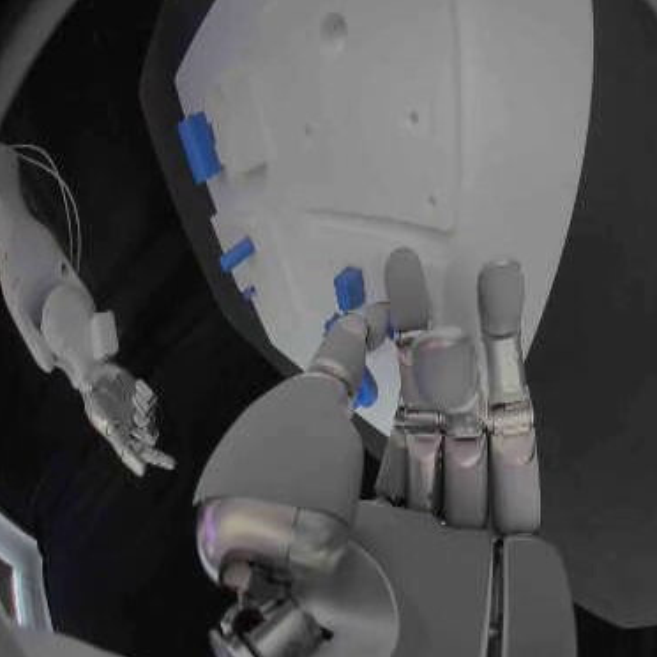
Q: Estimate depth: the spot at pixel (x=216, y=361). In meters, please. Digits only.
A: 1.23
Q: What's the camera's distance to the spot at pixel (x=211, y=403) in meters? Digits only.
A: 1.06
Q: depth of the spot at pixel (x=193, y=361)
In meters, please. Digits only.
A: 1.24
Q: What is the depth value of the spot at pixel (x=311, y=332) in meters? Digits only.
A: 0.29
